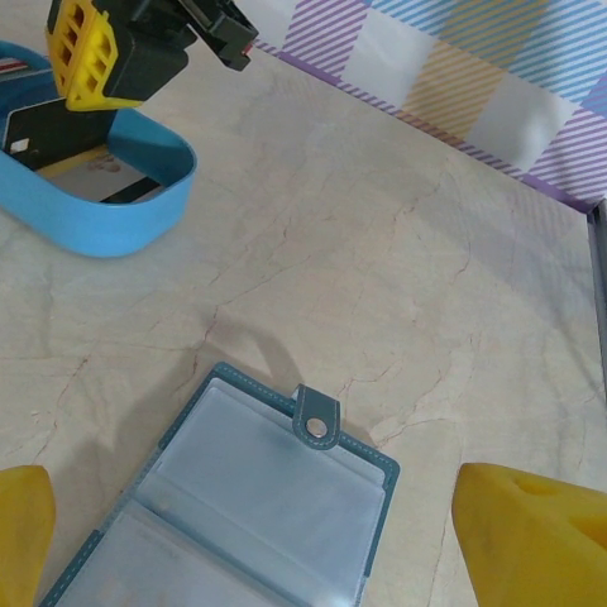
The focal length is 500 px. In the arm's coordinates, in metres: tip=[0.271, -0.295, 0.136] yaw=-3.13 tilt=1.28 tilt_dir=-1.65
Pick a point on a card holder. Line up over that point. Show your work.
Card holder: pixel (268, 481)
Where the gripper would land: below the picture
Gap right in the picture ≈ 0.039 m
Gap up in the picture ≈ 0.059 m
Picture right, in the arm's axes = (cos(yaw), sin(yaw)) = (cos(-3.13), sin(-3.13)) = (-1.000, -0.012)
Picture up, in the arm's axes = (-sin(yaw), cos(yaw)) = (0.012, -1.000)
Move = gap right × picture right + gap up × picture up = 0.039 × (-1.000, -0.012) + 0.059 × (0.012, -1.000) = (-0.038, -0.059) m
New position = tip + move = (0.271, -0.295) + (-0.038, -0.059) = (0.233, -0.354) m
Distance to move = √((-0.038)² + (-0.059)²) = 0.070 m
Lined up before the move (within 0.02 m)? 0.070 ≥ 0.02, so no
